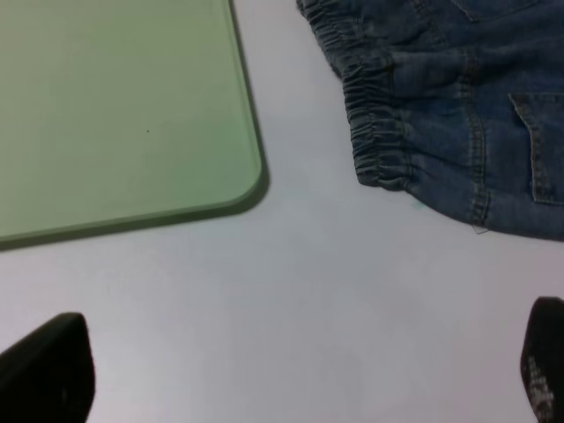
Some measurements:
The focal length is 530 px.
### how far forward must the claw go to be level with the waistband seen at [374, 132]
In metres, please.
0.270

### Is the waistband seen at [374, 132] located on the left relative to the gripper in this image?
no

